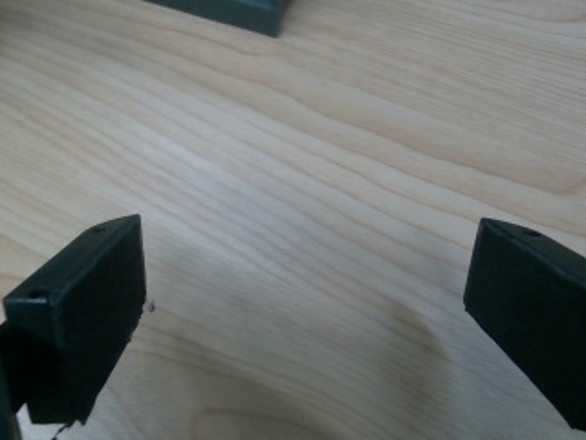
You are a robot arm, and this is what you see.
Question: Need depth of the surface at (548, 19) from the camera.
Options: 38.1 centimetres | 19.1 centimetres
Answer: 19.1 centimetres

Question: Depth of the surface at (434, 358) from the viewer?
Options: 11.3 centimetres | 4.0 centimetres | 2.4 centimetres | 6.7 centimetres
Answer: 11.3 centimetres

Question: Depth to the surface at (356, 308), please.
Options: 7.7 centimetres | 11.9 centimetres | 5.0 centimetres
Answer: 11.9 centimetres

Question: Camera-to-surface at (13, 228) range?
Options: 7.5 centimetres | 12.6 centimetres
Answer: 12.6 centimetres

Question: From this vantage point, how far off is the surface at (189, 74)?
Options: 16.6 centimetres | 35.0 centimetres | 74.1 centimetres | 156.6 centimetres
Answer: 16.6 centimetres

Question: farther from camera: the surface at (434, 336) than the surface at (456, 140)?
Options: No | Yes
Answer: No

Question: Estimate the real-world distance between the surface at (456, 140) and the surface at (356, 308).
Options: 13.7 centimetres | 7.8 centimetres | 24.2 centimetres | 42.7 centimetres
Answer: 7.8 centimetres

